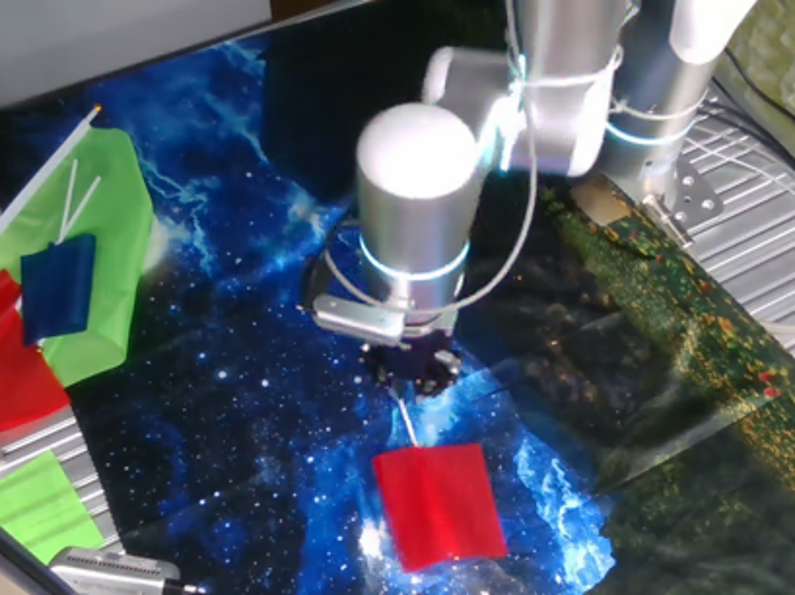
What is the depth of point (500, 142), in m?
0.761
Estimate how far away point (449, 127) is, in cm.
66.9
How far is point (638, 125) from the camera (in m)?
1.053
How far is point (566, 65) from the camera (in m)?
0.729
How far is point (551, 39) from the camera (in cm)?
71.6
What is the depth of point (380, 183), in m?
0.691
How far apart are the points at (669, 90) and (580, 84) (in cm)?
30.4
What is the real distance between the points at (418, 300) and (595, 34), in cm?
26.9
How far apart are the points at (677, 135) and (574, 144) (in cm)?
36.0
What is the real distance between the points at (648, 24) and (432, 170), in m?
0.424
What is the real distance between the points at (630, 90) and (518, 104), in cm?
30.8
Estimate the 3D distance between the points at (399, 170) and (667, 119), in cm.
50.0
